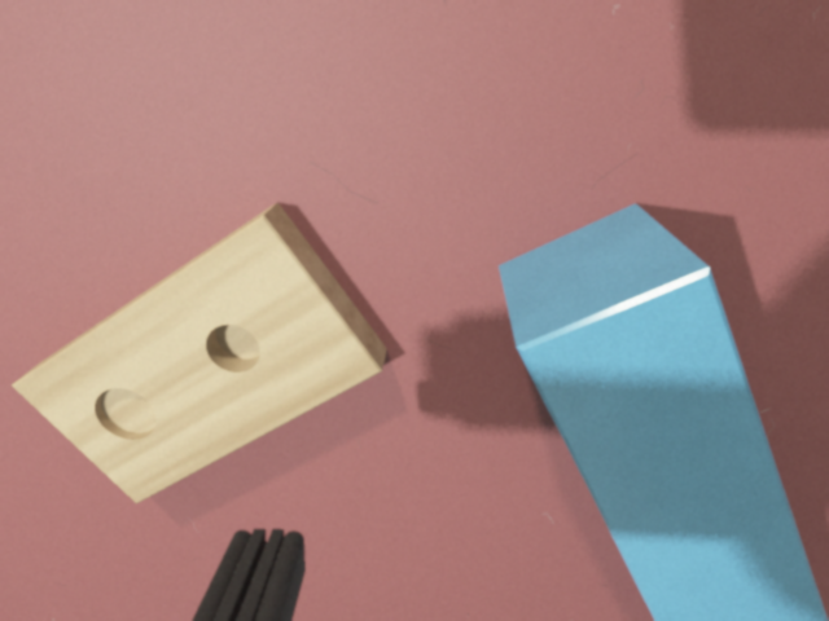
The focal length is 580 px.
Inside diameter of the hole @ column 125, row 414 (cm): 1.7
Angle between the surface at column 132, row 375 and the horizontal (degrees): 0
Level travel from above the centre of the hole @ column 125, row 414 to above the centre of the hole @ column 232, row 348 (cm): 3.8
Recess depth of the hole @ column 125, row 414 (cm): 0.3
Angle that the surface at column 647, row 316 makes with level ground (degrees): 0
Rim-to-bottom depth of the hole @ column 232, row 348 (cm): 0.7
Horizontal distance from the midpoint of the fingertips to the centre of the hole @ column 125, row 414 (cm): 5.5
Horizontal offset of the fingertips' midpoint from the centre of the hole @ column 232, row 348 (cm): 2.6
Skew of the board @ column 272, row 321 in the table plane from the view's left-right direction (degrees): 33
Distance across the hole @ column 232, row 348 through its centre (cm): 1.4
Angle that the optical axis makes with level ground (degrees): 65
